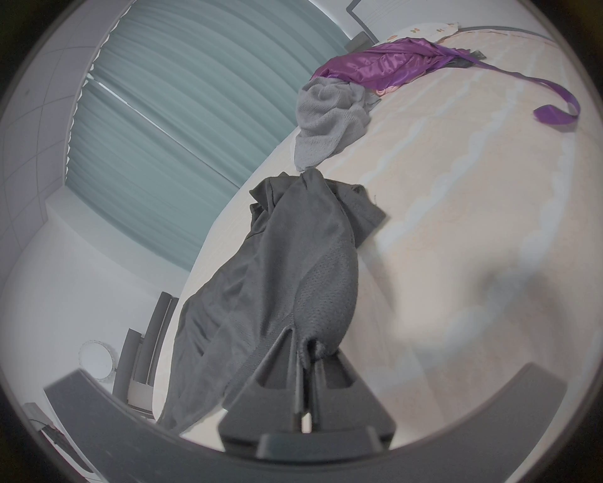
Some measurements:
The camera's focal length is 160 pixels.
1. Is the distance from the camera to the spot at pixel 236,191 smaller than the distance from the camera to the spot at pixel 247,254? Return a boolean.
False
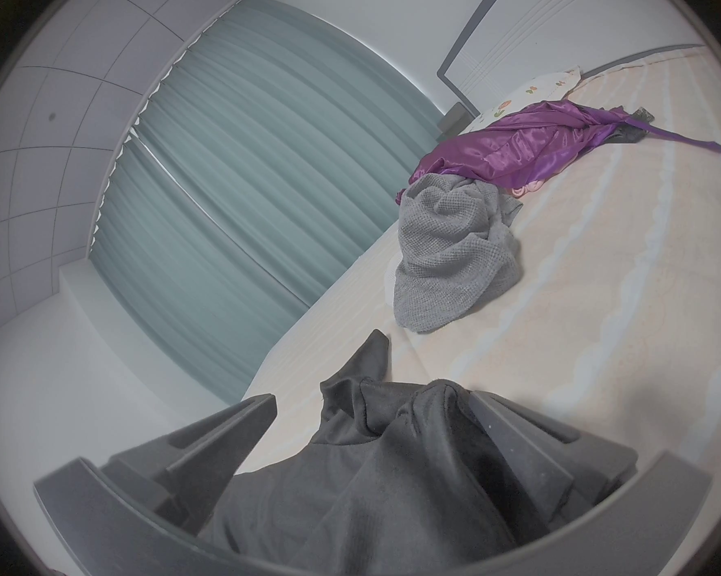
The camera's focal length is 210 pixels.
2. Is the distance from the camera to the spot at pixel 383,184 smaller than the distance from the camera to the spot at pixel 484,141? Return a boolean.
False
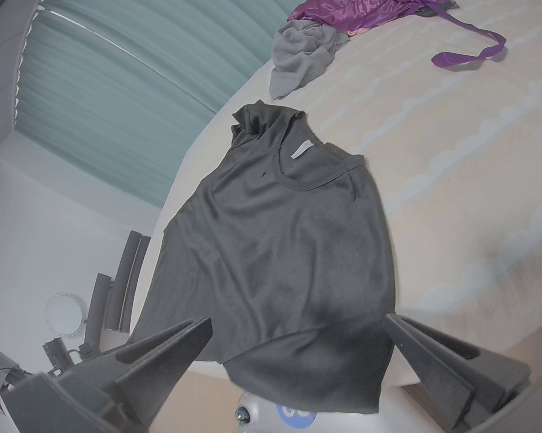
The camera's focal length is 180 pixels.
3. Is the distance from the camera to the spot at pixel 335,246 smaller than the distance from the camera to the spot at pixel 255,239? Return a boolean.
True
